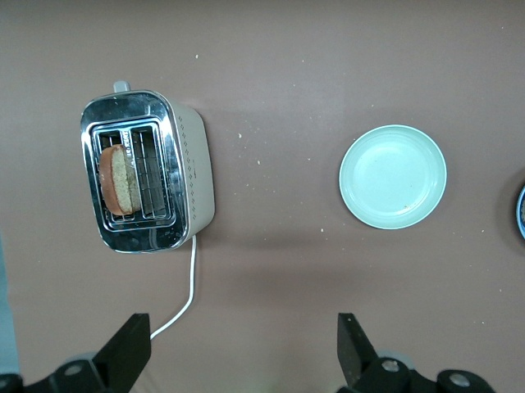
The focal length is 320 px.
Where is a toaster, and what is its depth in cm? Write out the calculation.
Position in the image: (161, 134)
Endpoints: (135, 90), (162, 249)
Apparent size = √((162 − 135)² + (249 − 90)²) = 161 px
Physical size ≈ 24.2 cm
Depth = focal length × physical size ÷ apparent size = 320 × 24.2 ÷ 161 = 48.1 cm
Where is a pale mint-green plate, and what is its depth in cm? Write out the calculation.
Position in the image: (392, 173)
Endpoints: (341, 194), (444, 160)
Apparent size = √((444 − 341)² + (194 − 160)²) = 108 px
Physical size ≈ 19.9 cm
Depth = focal length × physical size ÷ apparent size = 320 × 19.9 ÷ 108 = 59.0 cm
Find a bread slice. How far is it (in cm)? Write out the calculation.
Position in the image: (120, 196)
Endpoints: (110, 147), (125, 214)
Apparent size = √((125 − 110)² + (214 − 147)²) = 69 px
Physical size ≈ 9.9 cm
Depth = focal length × physical size ÷ apparent size = 320 × 9.9 ÷ 69 = 45.9 cm
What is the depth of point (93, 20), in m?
0.634
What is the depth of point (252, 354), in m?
0.701
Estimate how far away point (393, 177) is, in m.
0.612
